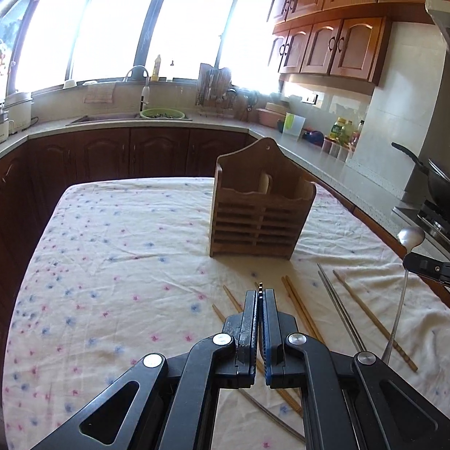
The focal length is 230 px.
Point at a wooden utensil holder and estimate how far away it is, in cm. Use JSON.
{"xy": [261, 215], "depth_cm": 32.8}
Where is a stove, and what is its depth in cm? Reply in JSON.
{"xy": [442, 229], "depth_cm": 57.7}
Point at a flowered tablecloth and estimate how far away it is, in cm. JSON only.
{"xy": [115, 262], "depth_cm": 28.7}
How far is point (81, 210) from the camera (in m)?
0.361
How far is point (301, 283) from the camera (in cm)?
35.0
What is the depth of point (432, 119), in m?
0.583
